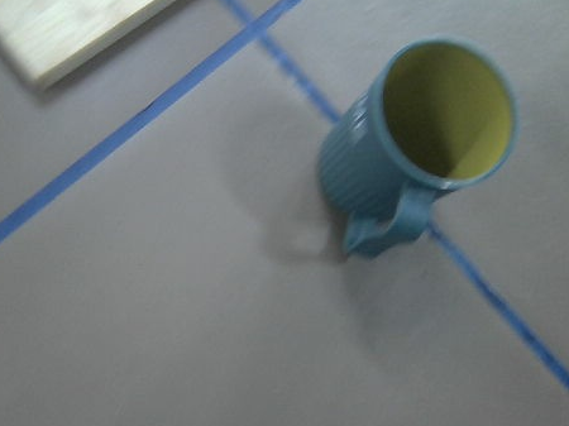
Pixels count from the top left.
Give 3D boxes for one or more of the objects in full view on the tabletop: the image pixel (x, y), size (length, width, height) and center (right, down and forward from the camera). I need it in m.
blue mug: [439, 119]; [0.103, 0.082, 0.094]; [0.065, -0.035, 0.373] m

